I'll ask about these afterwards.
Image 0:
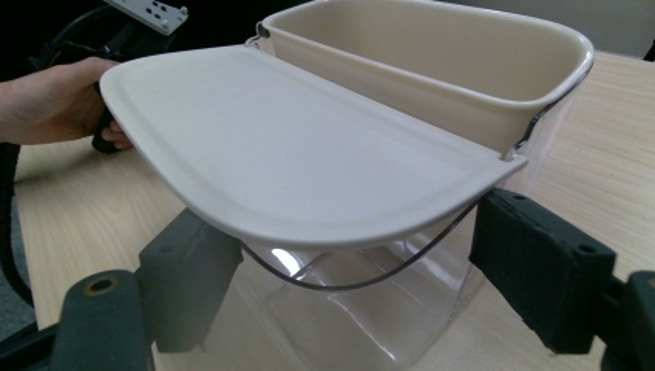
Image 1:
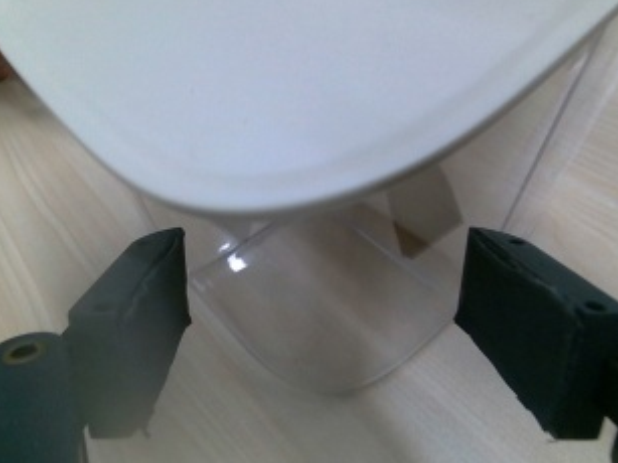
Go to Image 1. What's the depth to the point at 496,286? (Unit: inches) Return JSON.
{"answer_in": 3.6}
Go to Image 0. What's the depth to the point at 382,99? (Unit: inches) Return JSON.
{"answer_in": 5.6}
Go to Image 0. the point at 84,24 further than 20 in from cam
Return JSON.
{"answer": false}
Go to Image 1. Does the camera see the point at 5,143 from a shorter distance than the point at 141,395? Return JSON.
{"answer": false}
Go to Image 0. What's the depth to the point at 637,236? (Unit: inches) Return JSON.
{"answer_in": 8.7}
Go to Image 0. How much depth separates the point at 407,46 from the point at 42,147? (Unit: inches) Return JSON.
{"answer_in": 7.3}
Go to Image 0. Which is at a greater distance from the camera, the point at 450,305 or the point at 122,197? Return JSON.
{"answer": "point at 122,197"}
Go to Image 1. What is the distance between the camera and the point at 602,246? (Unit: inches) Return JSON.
{"answer_in": 7.6}
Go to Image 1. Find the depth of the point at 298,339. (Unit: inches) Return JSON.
{"answer_in": 6.8}
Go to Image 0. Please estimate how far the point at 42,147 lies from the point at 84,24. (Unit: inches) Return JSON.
{"answer_in": 7.2}
